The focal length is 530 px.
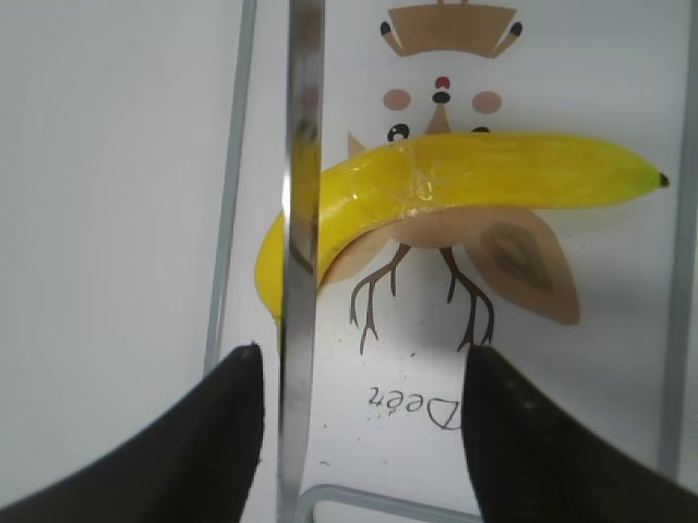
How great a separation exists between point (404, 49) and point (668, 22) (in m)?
0.118

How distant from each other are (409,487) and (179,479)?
0.686 feet

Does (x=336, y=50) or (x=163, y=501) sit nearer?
(x=163, y=501)

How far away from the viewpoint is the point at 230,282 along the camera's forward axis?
280 mm

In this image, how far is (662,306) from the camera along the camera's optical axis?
23.4 cm

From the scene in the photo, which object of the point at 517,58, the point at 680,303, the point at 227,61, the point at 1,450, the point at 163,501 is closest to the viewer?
the point at 163,501

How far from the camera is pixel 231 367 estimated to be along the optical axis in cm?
10.4

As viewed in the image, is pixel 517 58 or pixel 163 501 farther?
pixel 517 58

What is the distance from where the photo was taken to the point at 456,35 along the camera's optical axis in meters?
0.260

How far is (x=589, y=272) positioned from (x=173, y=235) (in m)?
0.210

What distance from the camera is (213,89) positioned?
0.290 meters

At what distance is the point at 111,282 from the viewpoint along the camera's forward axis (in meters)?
0.300

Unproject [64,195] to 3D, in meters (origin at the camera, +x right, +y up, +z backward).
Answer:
(-0.165, 0.029, -0.309)

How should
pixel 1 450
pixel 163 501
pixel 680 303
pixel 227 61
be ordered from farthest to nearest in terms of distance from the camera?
pixel 1 450 → pixel 227 61 → pixel 680 303 → pixel 163 501

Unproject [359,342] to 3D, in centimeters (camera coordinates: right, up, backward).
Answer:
(0.4, -4.8, -26.2)

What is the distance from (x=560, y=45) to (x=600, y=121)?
0.132ft

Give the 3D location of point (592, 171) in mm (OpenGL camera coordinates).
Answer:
(96, 30, -216)

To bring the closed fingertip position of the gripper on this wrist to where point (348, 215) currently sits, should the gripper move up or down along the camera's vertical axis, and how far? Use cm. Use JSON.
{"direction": "up", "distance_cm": 4.6}

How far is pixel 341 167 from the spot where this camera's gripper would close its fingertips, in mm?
135

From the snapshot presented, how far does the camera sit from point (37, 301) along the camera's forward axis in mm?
311

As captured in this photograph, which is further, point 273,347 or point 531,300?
point 273,347

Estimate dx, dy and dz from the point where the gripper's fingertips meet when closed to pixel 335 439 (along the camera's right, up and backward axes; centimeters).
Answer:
(-1.0, -6.2, -14.3)

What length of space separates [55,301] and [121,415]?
7.6 centimetres

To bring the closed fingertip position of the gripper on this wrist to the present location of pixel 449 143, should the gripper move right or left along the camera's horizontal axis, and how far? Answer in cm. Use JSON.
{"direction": "right", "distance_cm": 3.9}

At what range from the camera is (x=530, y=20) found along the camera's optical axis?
253 mm

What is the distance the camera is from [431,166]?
22.7 cm

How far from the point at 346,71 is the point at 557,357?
0.560 ft
